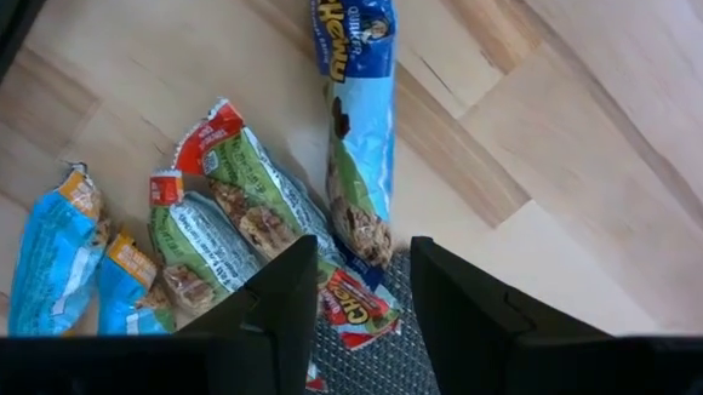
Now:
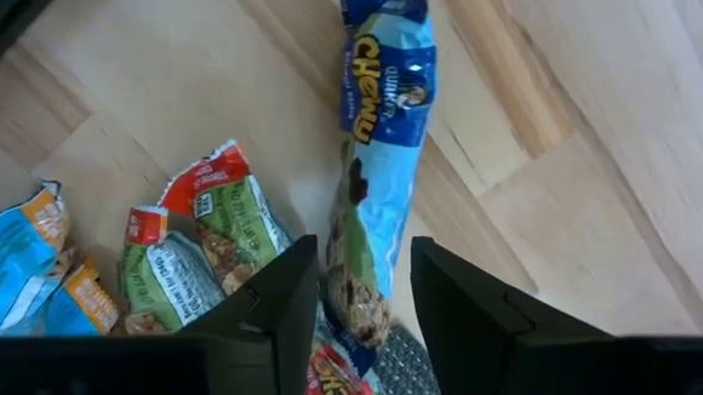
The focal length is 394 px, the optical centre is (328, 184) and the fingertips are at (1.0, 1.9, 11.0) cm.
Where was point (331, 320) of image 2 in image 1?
[342, 250]
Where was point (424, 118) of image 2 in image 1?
[390, 49]
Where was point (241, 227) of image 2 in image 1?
[245, 174]
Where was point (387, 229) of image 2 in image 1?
[374, 157]
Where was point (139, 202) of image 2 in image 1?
[155, 168]
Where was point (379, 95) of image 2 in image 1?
[346, 35]
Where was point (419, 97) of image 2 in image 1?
[381, 30]
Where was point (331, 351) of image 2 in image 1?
[345, 276]
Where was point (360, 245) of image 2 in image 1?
[351, 174]
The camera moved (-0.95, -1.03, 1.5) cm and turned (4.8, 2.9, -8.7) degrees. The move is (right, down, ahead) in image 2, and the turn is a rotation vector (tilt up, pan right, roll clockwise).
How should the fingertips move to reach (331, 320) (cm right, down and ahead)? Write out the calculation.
Same point in image 1: (342, 250)
Lens distortion: small
Corrected for the turn = (342, 250) rotated by (-4.8, -2.9, 8.7) degrees = (309, 284)
Disparity in y = 284 - 320 = -36 px
Pixels from centre = 284 - 184 = 100 px
Depth = (focal length × move down - pixels from centre × move ahead) / disparity = (394 × (-1.03) - 100 × 1.5) / (-36) = (-405.82 - 150) / (-36) = -555.82 / (-36) = 15.4 cm
Right of the camera = (x - centre x) × depth / focal length = (331 - 328) × 15.4 / 394 = 0.1 cm
Down from the camera = (y - centre y) × depth / focal length = (320 - 184) × 15.4 / 394 = 5.3 cm
From the fingertips = (right, down, depth) - fingertips = (0.1, 5.3, 15.4) - (1.0, 1.9, 11.0) = (-0.9, 3.4, 4.4) cm
Between the fingers? no
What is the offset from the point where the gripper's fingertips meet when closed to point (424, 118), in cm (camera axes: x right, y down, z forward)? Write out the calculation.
Same point in image 1: (390, 49)
Lens distortion: small
Corrected for the turn = (390, 49) rotated by (-4.8, -2.9, 8.7) degrees = (385, 95)
Disparity in x = 385 - 424 = -39 px
Pixels from centre = 385 - 328 = 57 px
Depth = (focal length × move right - pixels from centre × move ahead) / disparity = (394 × (-0.95) - 57 × 1.5) / (-39) = (-374.3 - 85.5) / (-39) = -459.8 / (-39) = 11.8 cm
Right of the camera = (x - centre x) × depth / focal length = (424 - 328) × 11.8 / 394 = 2.9 cm
Down from the camera = (y - centre y) × depth / focal length = (118 - 184) × 11.8 / 394 = -2.0 cm
From the fingertips = (right, down, depth) - fingertips = (2.9, -2.0, 11.8) - (1.0, 1.9, 11.0) = (1.9, -3.9, 0.8) cm
Between the fingers? no
